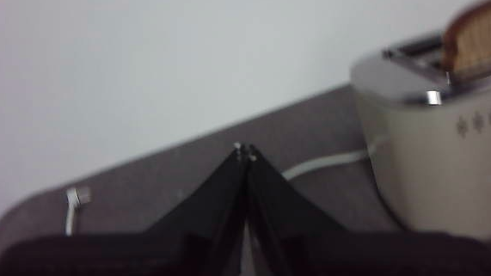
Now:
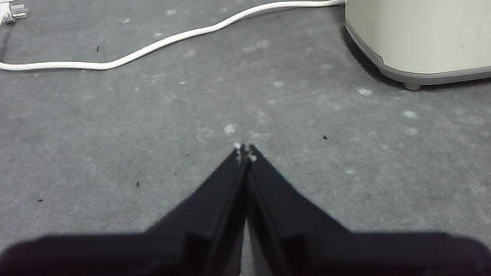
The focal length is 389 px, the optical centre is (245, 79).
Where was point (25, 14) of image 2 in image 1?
[90, 199]
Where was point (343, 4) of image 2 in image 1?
[371, 157]
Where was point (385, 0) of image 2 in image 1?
[407, 187]
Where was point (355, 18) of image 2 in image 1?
[385, 188]
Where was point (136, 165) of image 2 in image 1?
out of view
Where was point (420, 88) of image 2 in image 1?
hidden
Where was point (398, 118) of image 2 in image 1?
out of view
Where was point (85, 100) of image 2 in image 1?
out of view
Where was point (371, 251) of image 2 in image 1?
on the gripper
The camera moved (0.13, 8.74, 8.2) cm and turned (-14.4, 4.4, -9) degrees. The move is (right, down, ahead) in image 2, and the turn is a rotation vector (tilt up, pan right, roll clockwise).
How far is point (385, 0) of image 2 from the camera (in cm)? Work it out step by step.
Same point in image 1: (407, 187)
Lens distortion: small
Without the rotation = (407, 187) rotated by (14.4, -4.4, 9) degrees = (357, 105)
Disparity in y = 105 − 0 = 105 px
Pixels from centre = 105 − 79 = 26 px
Depth = (focal length × move down − pixels from centre × move ahead) / disparity = (389 × 8.74 − 26 × 8.2) / 105 = (3399.86 − 213.2) / 105 = 3186.66 / 105 = 30.3 cm
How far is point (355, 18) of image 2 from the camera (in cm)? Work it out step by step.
Same point in image 1: (385, 188)
Lens distortion: small
Without the rotation = (385, 188) rotated by (14.4, -4.4, 9) degrees = (337, 103)
Disparity in y = 103 − 18 = 85 px
Pixels from centre = 103 − 79 = 24 px
Depth = (focal length × move down − pixels from centre × move ahead) / disparity = (389 × 8.74 − 24 × 8.2) / 85 = (3399.86 − 196.8) / 85 = 3203.06 / 85 = 37.7 cm
